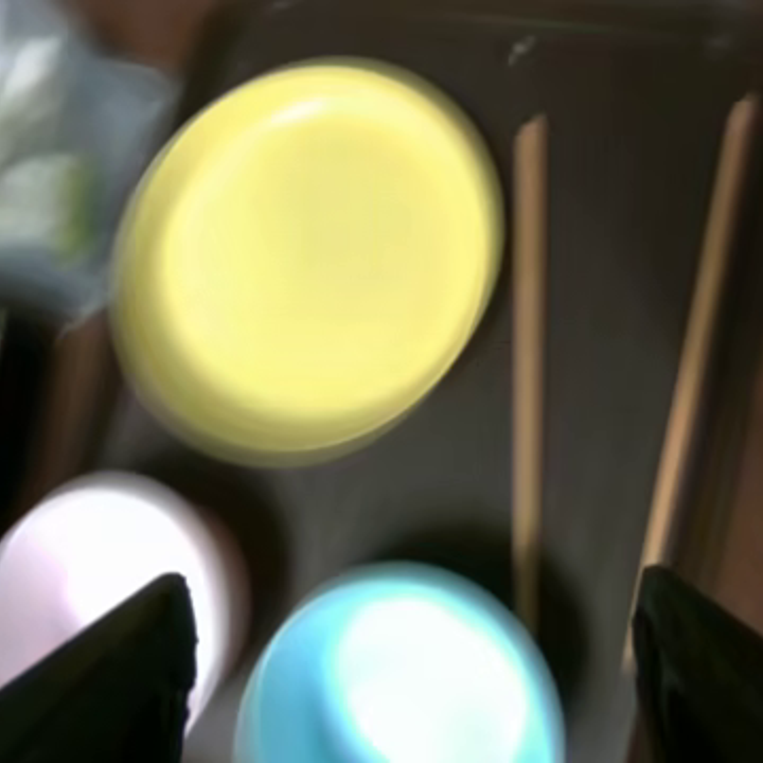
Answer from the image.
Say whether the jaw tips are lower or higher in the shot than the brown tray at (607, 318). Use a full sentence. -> In the shot, the jaw tips appear lower than the brown tray at (607, 318).
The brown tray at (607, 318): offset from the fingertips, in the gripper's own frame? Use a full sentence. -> The hand-frame displacement from the fingertips to the brown tray at (607, 318) is 3.5 inches to the right, 1.2 inches down and 8.3 inches forward.
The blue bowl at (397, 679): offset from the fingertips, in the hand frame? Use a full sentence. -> In the tool frame, the blue bowl at (397, 679) is offset from the fingertips by 0.1 inches to the left, 6.6 inches down and 5.6 inches forward.
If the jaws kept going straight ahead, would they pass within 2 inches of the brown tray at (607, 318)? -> no
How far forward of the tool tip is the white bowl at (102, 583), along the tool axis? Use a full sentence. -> For the fingertips to be even with the white bowl at (102, 583), the arm must advance 7.3 inches.
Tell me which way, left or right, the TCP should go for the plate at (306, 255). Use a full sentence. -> To grasp the plate, the jaws have to slide left.
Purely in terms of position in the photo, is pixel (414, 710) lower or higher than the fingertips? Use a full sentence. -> Pixel (414, 710) is lower in the photo.
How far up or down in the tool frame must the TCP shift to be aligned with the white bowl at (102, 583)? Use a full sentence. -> The TCP, moving up or down in the gripper's own frame to center on the white bowl at (102, 583), needs to go 6.1 inches down.
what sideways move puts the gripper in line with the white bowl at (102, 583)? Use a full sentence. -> The side-to-side move that centers the gripper on the white bowl at (102, 583) is 5.7 inches to the left.
